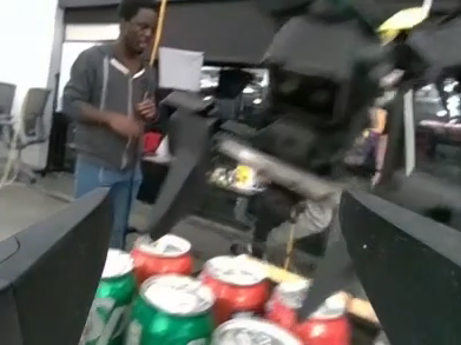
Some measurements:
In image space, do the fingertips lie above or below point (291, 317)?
Above
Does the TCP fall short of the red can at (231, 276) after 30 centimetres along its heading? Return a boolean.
False
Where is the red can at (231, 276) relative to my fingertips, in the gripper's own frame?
2.5 centimetres right, 17.0 centimetres down, 17.1 centimetres forward
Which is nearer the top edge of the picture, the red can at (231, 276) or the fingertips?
The fingertips
